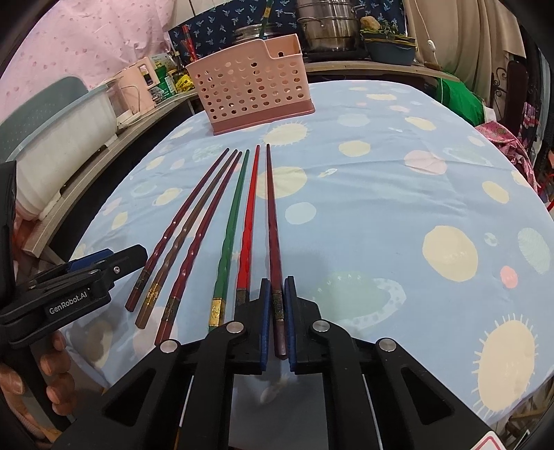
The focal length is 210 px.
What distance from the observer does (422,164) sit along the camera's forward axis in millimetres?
170

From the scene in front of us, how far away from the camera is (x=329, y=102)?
1.095ft

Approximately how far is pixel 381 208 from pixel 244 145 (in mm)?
204

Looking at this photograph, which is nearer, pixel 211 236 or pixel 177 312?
pixel 177 312

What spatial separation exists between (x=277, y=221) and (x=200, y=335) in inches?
3.99

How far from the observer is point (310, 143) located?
0.238 meters

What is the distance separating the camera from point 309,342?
68 millimetres

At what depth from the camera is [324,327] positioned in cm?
7.2

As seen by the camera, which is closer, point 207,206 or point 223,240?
point 223,240

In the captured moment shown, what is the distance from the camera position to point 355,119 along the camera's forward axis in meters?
0.260

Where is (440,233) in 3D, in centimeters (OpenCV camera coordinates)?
(11.6, 0.1, 12.2)

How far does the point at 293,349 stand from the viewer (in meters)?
0.065

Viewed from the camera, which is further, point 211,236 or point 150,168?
point 150,168

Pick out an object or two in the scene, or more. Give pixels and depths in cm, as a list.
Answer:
- green chopstick [233, 222]: 17.5 cm
- bright red chopstick [250, 215]: 17.8 cm
- basket [253, 93]: 28.7 cm

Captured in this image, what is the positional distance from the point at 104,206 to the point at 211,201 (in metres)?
0.278

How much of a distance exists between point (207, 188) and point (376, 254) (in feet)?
0.598

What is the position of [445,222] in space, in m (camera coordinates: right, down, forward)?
(0.126, -0.008, 0.126)

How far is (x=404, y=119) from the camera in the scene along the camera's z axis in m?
0.240
